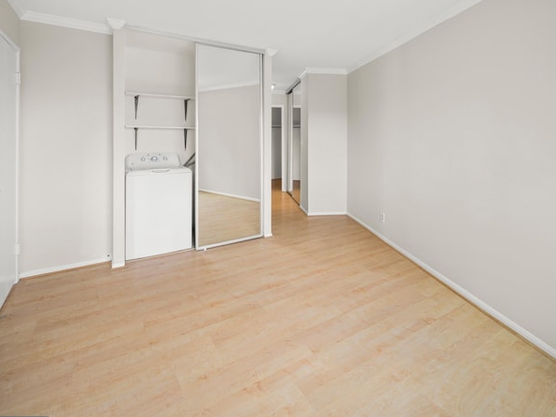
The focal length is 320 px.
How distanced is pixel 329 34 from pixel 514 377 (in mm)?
3677

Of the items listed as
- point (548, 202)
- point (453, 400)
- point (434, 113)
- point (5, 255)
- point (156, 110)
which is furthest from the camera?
point (156, 110)

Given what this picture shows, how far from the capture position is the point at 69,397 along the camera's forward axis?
5.38 feet

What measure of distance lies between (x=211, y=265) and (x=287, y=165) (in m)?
4.84

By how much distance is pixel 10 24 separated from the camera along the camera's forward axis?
279 centimetres

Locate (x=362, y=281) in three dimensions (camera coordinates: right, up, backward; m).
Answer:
(0.81, -0.70, -3.11)

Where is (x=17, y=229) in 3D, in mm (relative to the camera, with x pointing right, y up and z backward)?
(-2466, -201, -3040)

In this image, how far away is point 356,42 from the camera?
162 inches

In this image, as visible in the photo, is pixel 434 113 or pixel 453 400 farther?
pixel 434 113

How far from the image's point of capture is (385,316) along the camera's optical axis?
2.47 meters

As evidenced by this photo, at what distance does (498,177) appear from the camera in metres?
2.45

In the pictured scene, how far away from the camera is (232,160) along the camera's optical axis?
4.15m

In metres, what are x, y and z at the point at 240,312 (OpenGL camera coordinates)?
(-0.29, -0.82, -2.54)

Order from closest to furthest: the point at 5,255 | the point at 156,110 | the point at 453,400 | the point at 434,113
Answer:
the point at 453,400 → the point at 5,255 → the point at 434,113 → the point at 156,110

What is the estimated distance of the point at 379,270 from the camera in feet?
11.0

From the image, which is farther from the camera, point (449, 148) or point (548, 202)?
point (449, 148)

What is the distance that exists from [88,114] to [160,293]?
2.03 metres

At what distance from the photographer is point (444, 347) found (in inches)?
81.7

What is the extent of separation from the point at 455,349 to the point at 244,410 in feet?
4.56

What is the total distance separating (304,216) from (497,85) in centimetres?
373

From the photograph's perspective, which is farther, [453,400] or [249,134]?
[249,134]

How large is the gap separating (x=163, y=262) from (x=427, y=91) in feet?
11.0

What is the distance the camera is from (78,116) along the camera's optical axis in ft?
10.9
